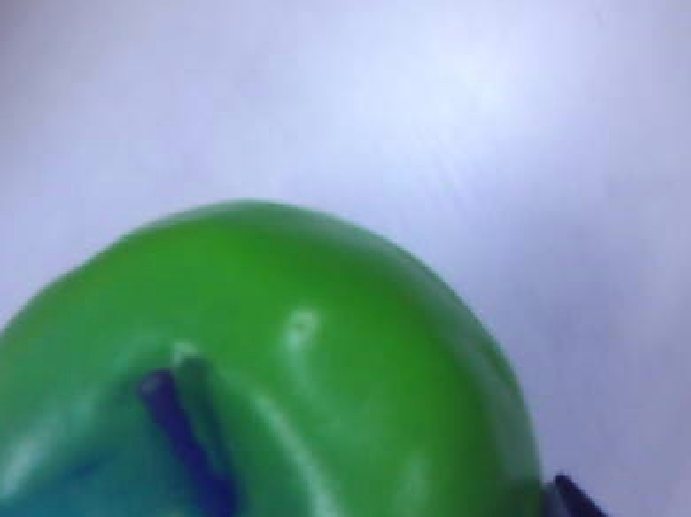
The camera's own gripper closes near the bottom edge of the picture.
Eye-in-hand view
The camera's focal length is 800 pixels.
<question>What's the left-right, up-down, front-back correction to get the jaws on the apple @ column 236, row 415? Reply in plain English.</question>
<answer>0.2 cm to the right, 1.8 cm up and 0.4 cm back in the gripper frame.</answer>
